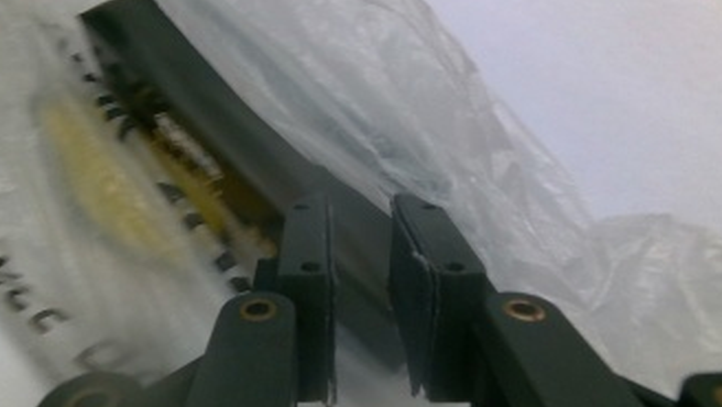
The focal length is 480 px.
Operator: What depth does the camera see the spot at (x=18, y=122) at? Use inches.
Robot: 8 in
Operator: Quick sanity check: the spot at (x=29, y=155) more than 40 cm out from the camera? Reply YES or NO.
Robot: NO
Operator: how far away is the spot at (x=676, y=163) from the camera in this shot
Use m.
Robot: 0.25 m
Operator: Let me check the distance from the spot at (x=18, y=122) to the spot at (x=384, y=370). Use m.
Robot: 0.19 m
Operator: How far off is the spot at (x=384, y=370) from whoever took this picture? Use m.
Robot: 0.18 m
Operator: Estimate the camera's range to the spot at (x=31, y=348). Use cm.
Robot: 17 cm
